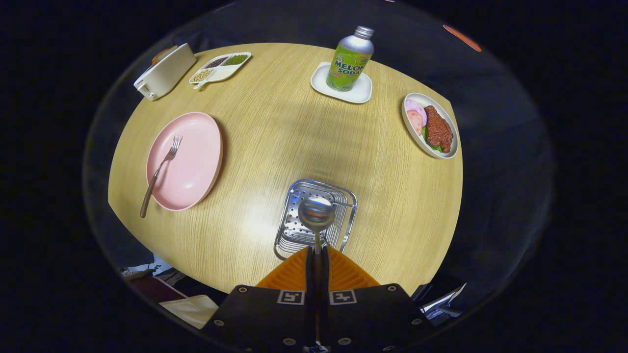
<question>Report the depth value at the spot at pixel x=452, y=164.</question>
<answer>31.3 centimetres.</answer>
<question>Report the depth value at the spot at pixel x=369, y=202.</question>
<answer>26.7 centimetres.</answer>
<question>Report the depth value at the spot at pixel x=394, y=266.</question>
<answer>25.8 centimetres.</answer>
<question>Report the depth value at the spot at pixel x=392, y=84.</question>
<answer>32.4 centimetres.</answer>
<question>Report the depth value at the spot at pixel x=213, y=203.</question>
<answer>23.0 centimetres.</answer>
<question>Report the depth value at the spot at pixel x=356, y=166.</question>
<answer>27.3 centimetres.</answer>
